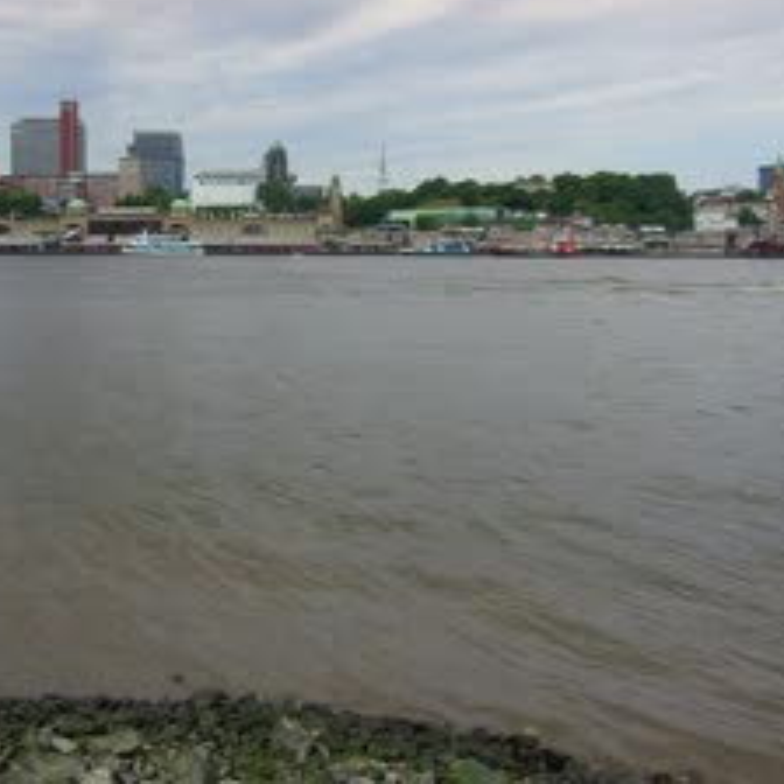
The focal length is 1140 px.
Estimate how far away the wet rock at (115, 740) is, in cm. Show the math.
Opposite edges: (90, 747), (142, 737)
Physical size ≈ 34.5 cm
Apparent size = √((142 − 90)² + (747 − 737)²) = 53 px
Depth = focal length × physical size / apparent size = 1140 × 34.5 / 53 = 742.1 cm
